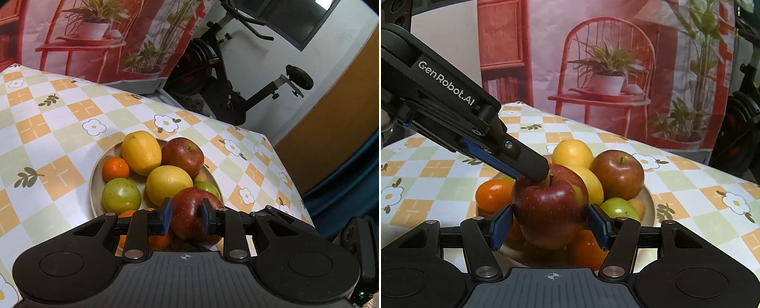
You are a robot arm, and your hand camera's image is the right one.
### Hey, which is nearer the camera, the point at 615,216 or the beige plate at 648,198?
point at 615,216

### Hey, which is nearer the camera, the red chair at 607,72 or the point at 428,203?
point at 428,203

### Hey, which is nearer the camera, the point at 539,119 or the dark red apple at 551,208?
dark red apple at 551,208

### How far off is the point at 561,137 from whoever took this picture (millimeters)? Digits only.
435

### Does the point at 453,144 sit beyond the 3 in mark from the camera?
Yes.

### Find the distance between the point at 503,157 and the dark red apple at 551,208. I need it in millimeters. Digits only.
41

